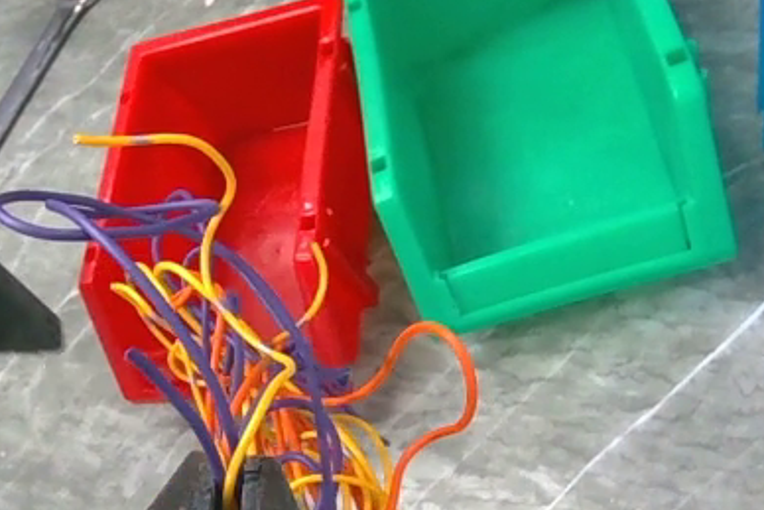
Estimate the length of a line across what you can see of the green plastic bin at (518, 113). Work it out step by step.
True span: about 12.2 cm
Edges: (367, 144), (695, 51)
Apparent span = sqrt((695 - 367)^2 + (144 - 51)^2) = 341 px
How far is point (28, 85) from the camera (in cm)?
60.6
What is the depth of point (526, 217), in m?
0.391
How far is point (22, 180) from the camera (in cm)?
57.5
